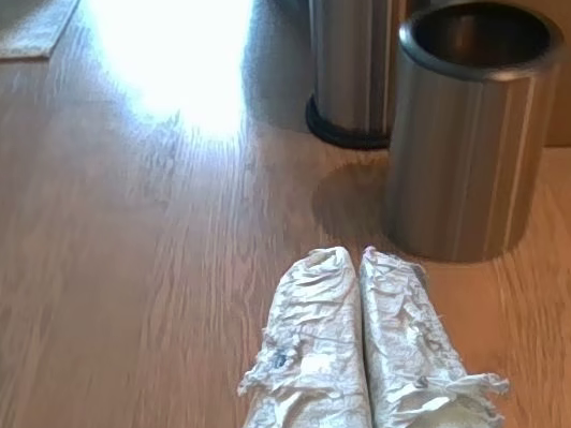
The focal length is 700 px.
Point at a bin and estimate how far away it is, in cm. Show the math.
Pixel: (480, 46)
Edge pixels: (463, 261), (484, 1)
Span in pixels = sqrt((484 - 463)**2 + (261 - 1)**2) = 261 px
Actual span ~ 35.9 cm
Depth = focal length * actual span / span in pixels = 700 * 35.9 / 261 = 96.3 cm
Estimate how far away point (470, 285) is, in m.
1.010
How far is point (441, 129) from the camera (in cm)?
89.5
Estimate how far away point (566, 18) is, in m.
1.026
